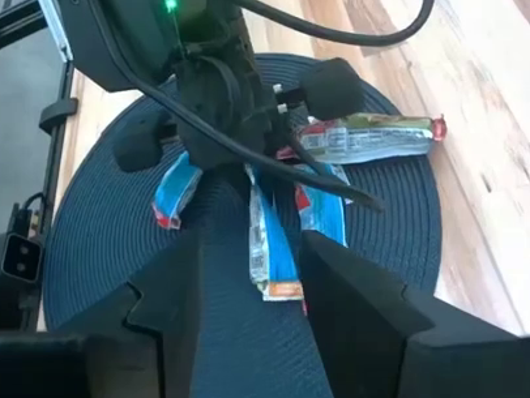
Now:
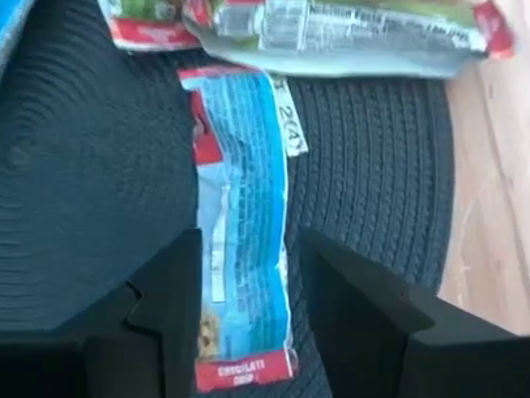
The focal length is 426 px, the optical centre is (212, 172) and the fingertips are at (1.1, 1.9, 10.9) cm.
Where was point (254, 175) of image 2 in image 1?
[327, 214]
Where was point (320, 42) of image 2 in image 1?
[355, 146]
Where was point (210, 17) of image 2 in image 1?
[299, 142]
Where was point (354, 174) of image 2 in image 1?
[383, 209]
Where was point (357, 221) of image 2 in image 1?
[387, 234]
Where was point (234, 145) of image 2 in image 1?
[315, 197]
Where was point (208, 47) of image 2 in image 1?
[299, 156]
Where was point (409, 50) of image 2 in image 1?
[400, 144]
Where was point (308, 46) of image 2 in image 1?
[350, 149]
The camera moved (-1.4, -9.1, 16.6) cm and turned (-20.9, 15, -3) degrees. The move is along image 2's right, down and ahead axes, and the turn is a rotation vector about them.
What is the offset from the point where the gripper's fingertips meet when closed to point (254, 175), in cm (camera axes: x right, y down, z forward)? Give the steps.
Same point in image 1: (327, 214)
Lens distortion: small
With the camera's turn undone = (327, 214) rotated by (20.9, -15, 3) degrees = (215, 59)
Parallax in y = 59 - 175 = -116 px
Pixels from centre = 59 - 172 = -113 px
Depth = (focal length · move down - pixels from centre · move ahead) / parallax = (426 · (-9.1) - (-113) · 16.6) / (-116) = (-3876.6 - (-1875.8)) / (-116) = -2000.8 / (-116) = 17.2 cm
Right of the camera = (x - centre x) · depth / focal length = (254 - 212) · 17.2 / 426 = 1.7 cm
Down from the camera = (y - centre y) · depth / focal length = (175 - 172) · 17.2 / 426 = 0.1 cm
Offset = (right, down, depth) - fingertips = (1.7, 0.1, 17.2) - (1.1, 1.9, 10.9) = (0.6, -1.8, 6.3) cm
Between the fingers? no
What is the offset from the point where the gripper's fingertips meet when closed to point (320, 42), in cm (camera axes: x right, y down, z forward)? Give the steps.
Same point in image 1: (355, 146)
Lens distortion: small
With the camera's turn undone = (355, 146) rotated by (20.9, -15, 3) degrees = (250, -11)
Parallax in x = 250 - 320 = -70 px
Pixels from centre = 250 - 212 = 38 px
Depth = (focal length · move right - pixels from centre · move ahead) / parallax = (426 · (-1.4) - 38 · 16.6) / (-70) = (-596.4 - 630.8) / (-70) = -1227.2 / (-70) = 17.5 cm
Right of the camera = (x - centre x) · depth / focal length = (320 - 212) · 17.5 / 426 = 4.4 cm
Down from the camera = (y - centre y) · depth / focal length = (42 - 172) · 17.5 / 426 = -5.3 cm
Offset = (right, down, depth) - fingertips = (4.4, -5.3, 17.5) - (1.1, 1.9, 10.9) = (3.3, -7.2, 6.6) cm
Between the fingers? no
